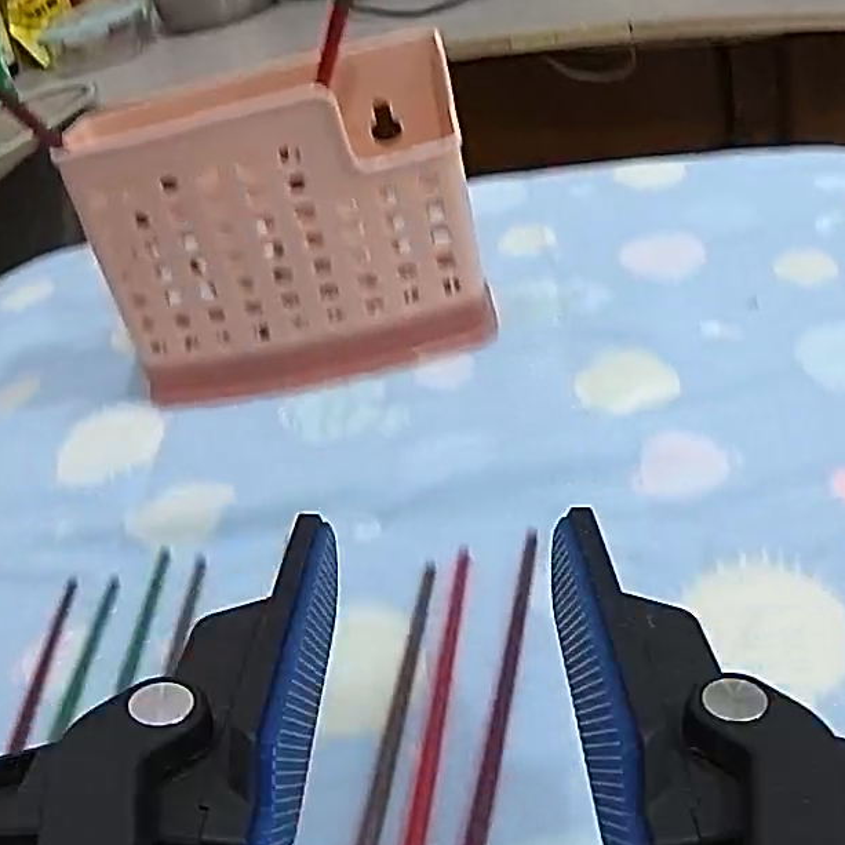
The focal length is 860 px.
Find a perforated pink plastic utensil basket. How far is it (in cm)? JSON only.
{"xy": [284, 259], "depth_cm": 39.1}
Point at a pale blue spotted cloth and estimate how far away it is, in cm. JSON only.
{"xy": [782, 370], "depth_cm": 36.3}
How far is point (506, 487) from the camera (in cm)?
33.8
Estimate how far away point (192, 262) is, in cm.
39.2
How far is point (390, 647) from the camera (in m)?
0.283
